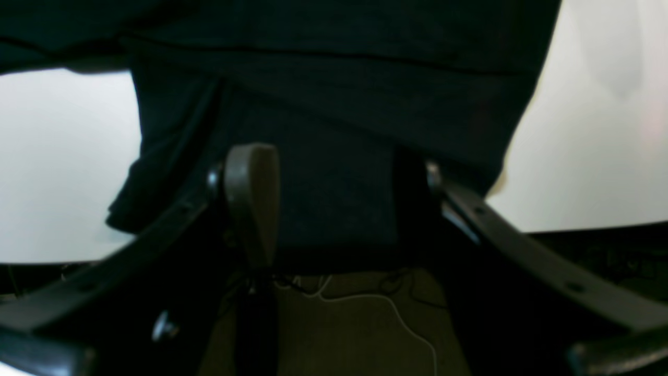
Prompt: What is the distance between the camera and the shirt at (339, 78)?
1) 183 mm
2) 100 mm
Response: 1

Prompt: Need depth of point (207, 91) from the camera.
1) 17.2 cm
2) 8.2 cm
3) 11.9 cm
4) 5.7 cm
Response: 1

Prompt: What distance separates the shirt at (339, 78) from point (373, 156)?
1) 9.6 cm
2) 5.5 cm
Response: 2

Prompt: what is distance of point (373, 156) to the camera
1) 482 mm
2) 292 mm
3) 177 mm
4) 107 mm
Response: 3

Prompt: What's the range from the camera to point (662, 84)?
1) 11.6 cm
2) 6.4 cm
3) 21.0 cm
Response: 3

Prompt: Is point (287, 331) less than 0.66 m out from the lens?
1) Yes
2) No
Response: 2

